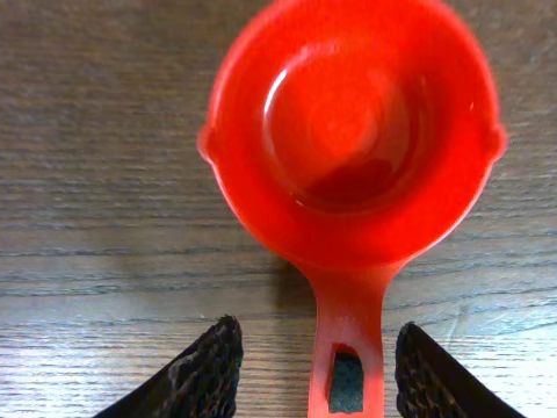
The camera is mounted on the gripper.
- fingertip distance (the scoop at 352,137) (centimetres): 5.4
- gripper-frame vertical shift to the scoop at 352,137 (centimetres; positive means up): 4.5
